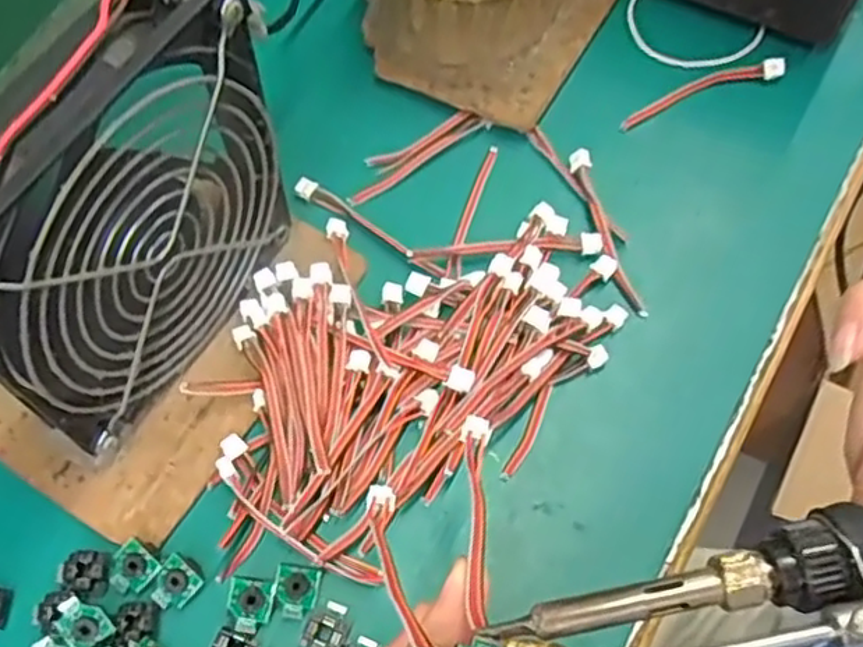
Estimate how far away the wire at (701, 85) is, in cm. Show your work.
Opposite edges: (623, 121), (787, 66)
True size ≈ 7.4 cm
Size in the image = √((787 - 623)² + (121 - 66)²) = 173 px
Focal length ≈ 810 px
Depth = focal length × true size / size in the image = 810 × 7.4 / 173 = 34.6 cm
